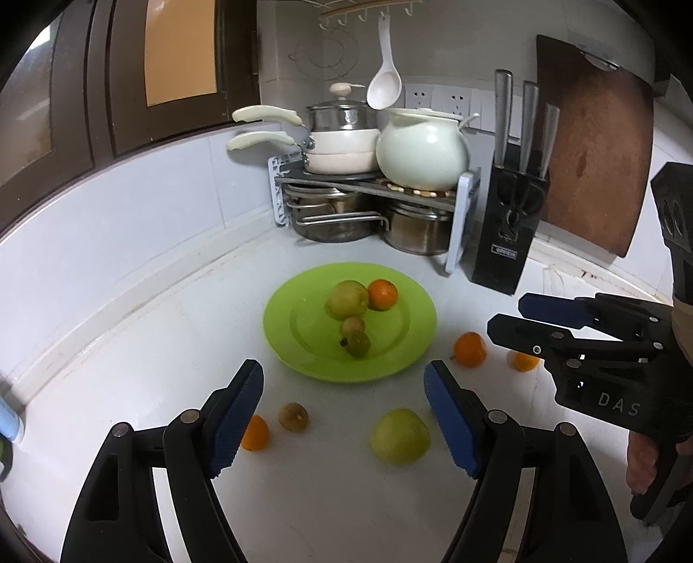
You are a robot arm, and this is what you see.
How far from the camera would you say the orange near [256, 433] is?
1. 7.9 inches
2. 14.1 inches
1
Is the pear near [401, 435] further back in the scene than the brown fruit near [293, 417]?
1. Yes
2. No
2
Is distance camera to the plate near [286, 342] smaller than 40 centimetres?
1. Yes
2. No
1
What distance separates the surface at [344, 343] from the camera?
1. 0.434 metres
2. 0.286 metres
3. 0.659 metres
2
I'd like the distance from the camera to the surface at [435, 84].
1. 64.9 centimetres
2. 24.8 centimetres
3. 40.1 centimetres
3
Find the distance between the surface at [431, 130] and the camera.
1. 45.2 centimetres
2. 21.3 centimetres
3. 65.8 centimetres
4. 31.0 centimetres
4
